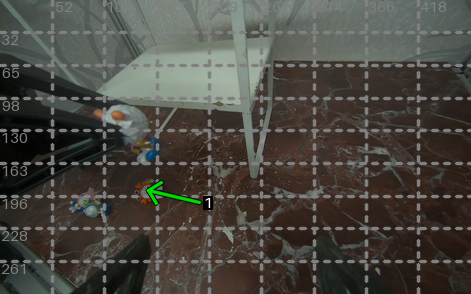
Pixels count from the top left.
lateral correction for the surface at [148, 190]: 15.5 centimeters to the left
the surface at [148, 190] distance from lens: 32.3 centimeters
